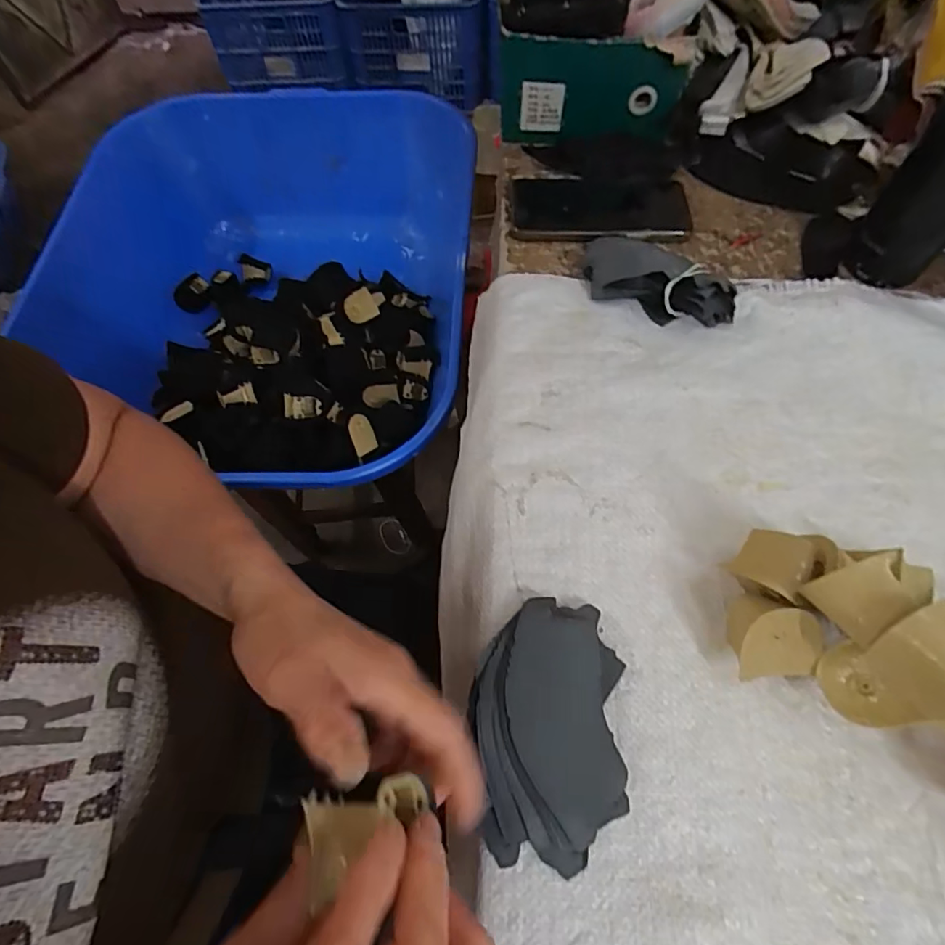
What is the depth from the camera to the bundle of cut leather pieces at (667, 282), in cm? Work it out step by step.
Edges: (583, 256), (733, 314)
Physical size across the line of sight ≈ 13.2 cm
Apparent size = √((733 − 583)² + (314 − 256)²) = 161 px
Focal length ≈ 540 px
Distance = focal length × physical size ÷ apparent size = 540 × 13.2 ÷ 161 = 44.3 cm
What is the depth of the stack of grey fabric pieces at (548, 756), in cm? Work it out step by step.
Edges: (555, 599), (562, 877)
Physical size across the line of sight ≈ 15.6 cm
Apparent size = √((562 − 555)² + (877 − 599)²) = 278 px
Distance = focal length × physical size ÷ apparent size = 540 × 15.6 ÷ 278 = 30.3 cm
